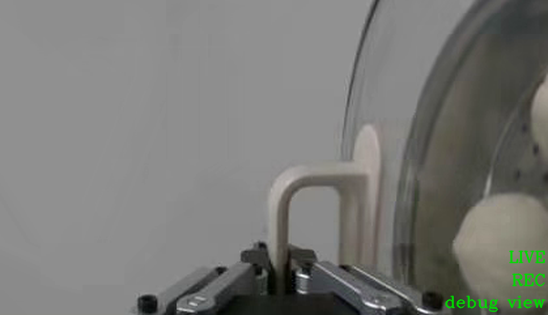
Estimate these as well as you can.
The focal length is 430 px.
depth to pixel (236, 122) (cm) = 54.2
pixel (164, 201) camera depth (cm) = 54.2
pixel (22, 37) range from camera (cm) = 52.9
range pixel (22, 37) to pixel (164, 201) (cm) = 27.7
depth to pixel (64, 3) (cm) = 52.8
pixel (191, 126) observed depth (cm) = 54.0
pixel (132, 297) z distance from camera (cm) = 54.6
